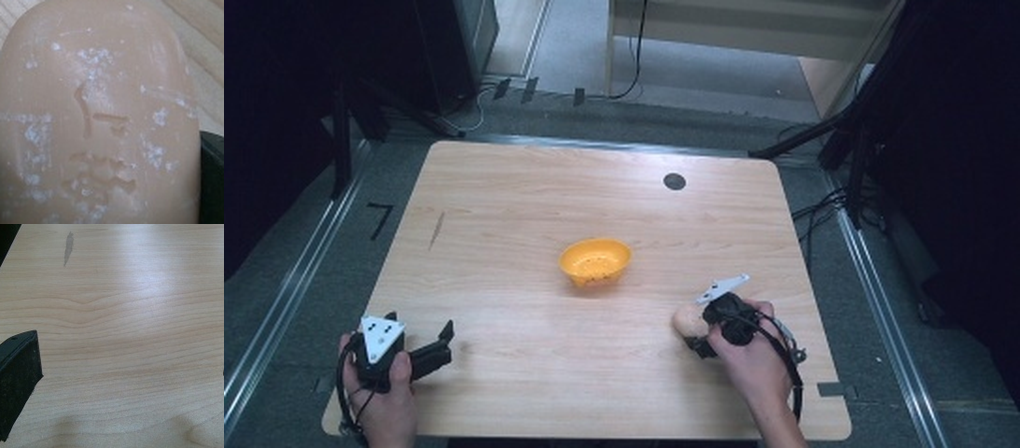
Length of the straight line joining the spot at pixel (x=6, y=119) and the soap bar @ (x=92, y=153)?
Answer: Just about 2cm.
Length of the straight line joining the spot at pixel (x=217, y=76) and the spot at pixel (x=71, y=43)?
Answer: Just about 6cm.
Length of the straight line joining the spot at pixel (x=57, y=190) and the spot at pixel (x=206, y=19)?
Answer: Just about 9cm.
Length of the straight line joining the spot at pixel (x=104, y=142) and the spot at pixel (x=17, y=176)?
Answer: Just about 2cm.
Which is further off, the spot at pixel (x=217, y=76) or the soap bar @ (x=92, y=153)?
Answer: The spot at pixel (x=217, y=76) is further.
I want to know how far the spot at pixel (x=57, y=190) is from the camera.
Answer: Maybe 7cm.
Camera-wise, the spot at pixel (x=17, y=176) or the spot at pixel (x=206, y=19), which is closer?
Answer: That's the spot at pixel (x=17, y=176).
